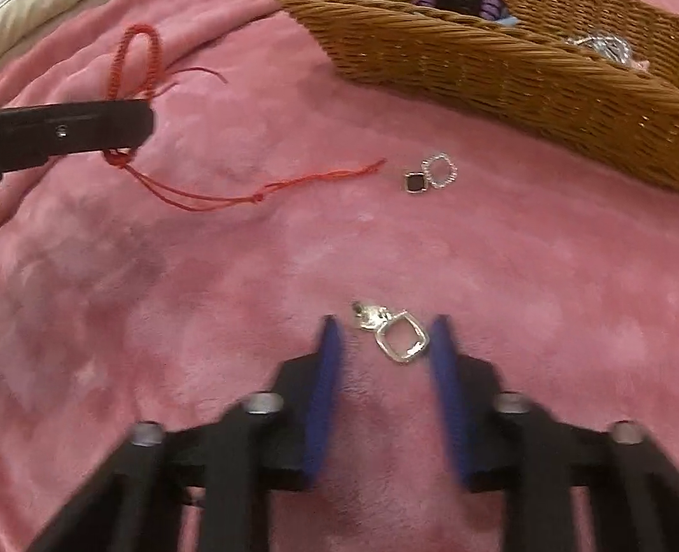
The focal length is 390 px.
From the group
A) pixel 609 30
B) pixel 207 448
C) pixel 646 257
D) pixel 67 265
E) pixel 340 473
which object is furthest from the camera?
pixel 609 30

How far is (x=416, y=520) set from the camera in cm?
9.2

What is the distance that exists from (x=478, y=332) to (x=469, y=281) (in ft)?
0.067

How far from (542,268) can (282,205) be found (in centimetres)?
10.8

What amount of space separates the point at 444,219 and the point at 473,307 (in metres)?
0.041

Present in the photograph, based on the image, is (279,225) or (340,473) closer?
(340,473)

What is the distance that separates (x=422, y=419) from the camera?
0.109 metres

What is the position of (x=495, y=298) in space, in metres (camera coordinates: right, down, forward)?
(0.053, 0.008, 0.128)

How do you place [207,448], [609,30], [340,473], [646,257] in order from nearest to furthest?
[207,448]
[340,473]
[646,257]
[609,30]

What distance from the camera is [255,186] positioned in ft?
0.571

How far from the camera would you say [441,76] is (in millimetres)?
176

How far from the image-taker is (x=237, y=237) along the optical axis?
0.515ft

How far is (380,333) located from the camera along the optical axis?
0.126m

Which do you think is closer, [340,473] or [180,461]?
[180,461]

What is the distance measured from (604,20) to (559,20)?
0.126 feet

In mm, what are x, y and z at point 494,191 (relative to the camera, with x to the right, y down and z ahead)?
(66, -36, 156)

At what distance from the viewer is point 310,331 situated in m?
0.130

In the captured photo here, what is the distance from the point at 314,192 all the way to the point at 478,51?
97mm

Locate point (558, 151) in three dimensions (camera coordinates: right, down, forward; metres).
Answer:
(0.109, -0.061, 0.167)

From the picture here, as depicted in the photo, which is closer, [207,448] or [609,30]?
[207,448]

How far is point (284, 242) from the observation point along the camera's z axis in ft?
0.504

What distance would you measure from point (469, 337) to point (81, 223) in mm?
191

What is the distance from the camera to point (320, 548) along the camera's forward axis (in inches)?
3.58
